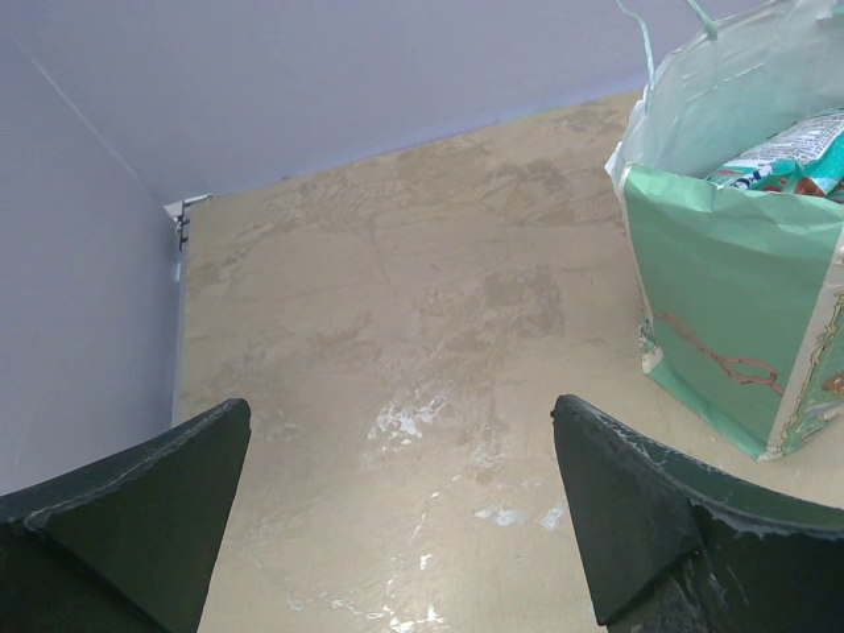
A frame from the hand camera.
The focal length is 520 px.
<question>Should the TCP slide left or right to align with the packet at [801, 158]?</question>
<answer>I'd say right.</answer>
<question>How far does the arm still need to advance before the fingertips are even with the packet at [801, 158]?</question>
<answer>About 18.6 cm, forward only.</answer>
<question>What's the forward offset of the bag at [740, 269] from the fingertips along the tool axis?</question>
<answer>12.1 cm more.</answer>
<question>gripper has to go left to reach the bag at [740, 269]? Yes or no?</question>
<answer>no</answer>
